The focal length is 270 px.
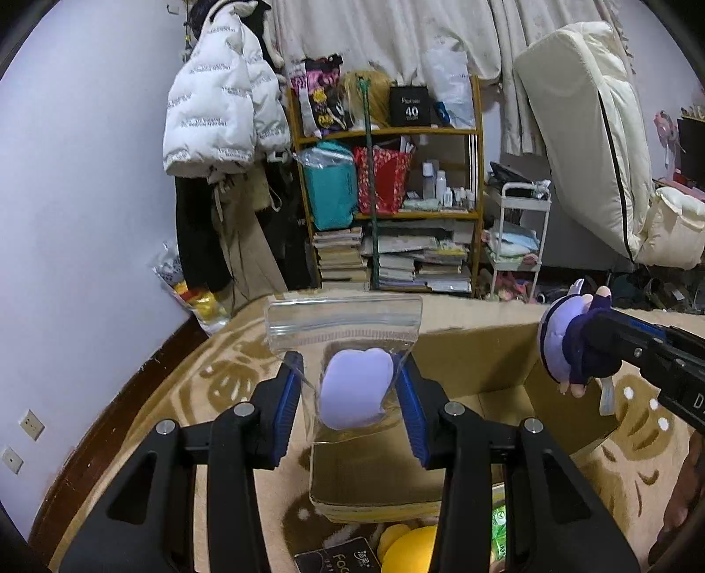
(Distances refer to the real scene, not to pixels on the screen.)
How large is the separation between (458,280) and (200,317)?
44.05 inches

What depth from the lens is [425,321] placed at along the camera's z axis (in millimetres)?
439

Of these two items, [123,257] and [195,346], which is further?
[195,346]

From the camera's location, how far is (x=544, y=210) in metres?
0.708

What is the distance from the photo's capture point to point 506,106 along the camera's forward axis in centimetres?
80.8

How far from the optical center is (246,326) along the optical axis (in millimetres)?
480

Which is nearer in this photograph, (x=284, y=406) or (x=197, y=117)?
(x=284, y=406)

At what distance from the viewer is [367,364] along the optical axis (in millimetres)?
98

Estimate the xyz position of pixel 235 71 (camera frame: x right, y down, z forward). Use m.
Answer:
(-0.347, -0.663, 0.580)

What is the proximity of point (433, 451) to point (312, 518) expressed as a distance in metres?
0.219

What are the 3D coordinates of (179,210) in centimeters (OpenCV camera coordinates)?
(-61.8, -28.4, 83.1)

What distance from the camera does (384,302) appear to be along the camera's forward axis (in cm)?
10.2

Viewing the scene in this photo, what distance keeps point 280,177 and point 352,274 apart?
0.532 meters

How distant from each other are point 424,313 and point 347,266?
0.684 meters

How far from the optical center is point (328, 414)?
98mm

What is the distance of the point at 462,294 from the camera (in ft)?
3.630

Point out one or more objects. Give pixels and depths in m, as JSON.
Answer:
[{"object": "box", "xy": [476, 357], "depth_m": 0.249}]

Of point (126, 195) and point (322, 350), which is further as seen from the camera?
point (126, 195)
